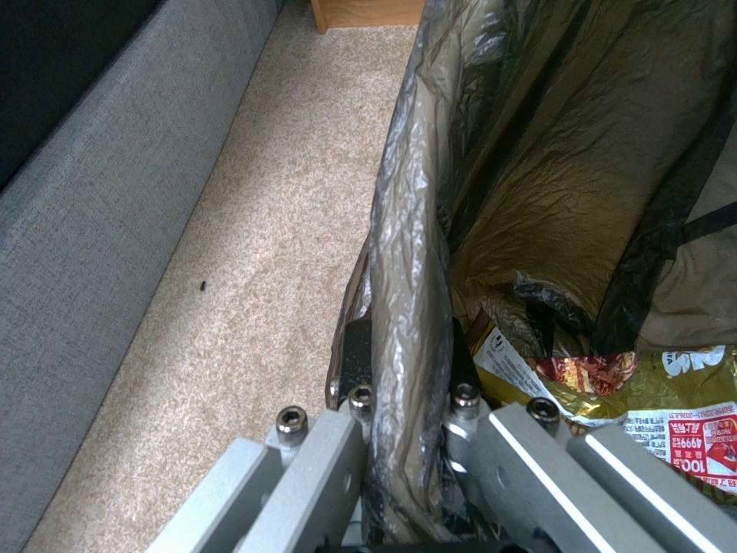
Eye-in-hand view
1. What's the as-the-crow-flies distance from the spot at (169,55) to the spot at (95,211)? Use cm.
20.6 cm.
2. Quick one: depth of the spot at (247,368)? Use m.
0.497 m.
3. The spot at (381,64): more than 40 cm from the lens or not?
Yes.
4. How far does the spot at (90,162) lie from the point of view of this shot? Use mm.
459 mm.
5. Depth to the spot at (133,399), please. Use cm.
51.2 cm.
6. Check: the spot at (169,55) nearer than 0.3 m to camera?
No.
